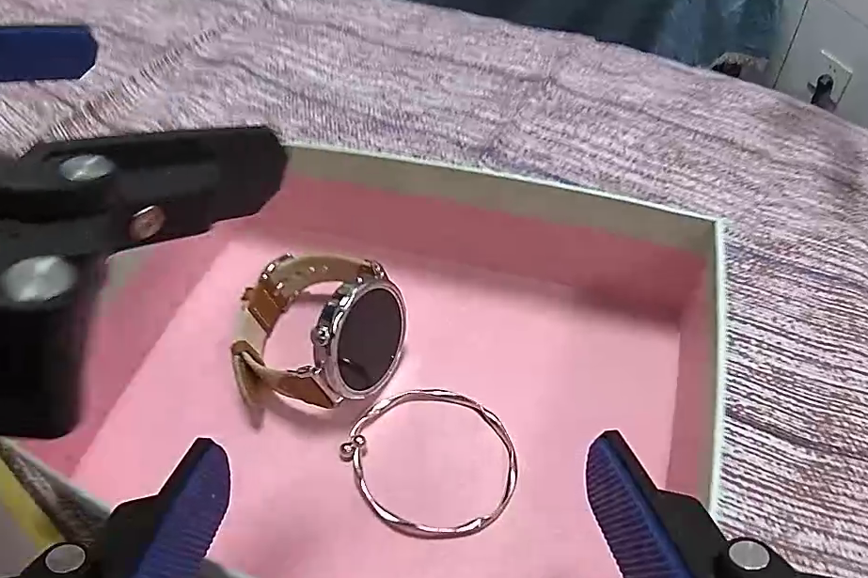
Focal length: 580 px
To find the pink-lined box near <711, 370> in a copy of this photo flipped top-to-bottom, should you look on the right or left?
right

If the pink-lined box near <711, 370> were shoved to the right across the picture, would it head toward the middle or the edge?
the edge

